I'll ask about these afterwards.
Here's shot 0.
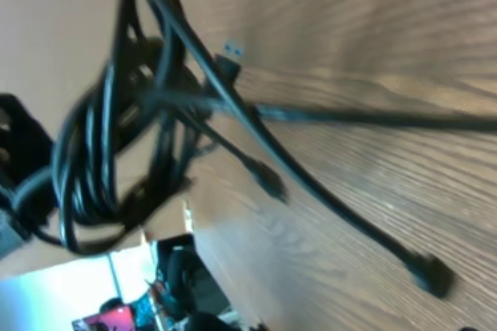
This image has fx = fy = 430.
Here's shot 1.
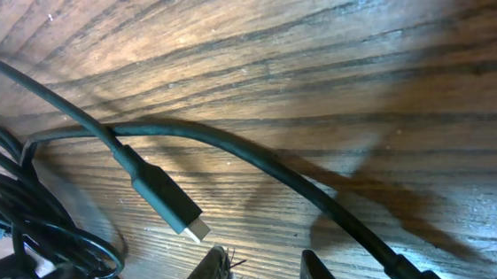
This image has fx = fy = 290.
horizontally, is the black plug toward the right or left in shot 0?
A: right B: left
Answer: A
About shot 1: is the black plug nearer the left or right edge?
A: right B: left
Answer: B
